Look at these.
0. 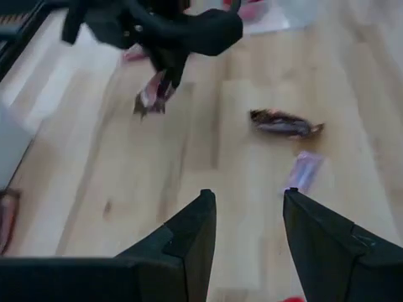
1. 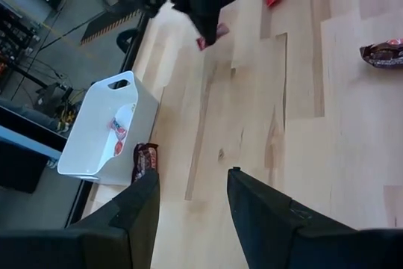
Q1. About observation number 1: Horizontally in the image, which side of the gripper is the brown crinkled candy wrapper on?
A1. right

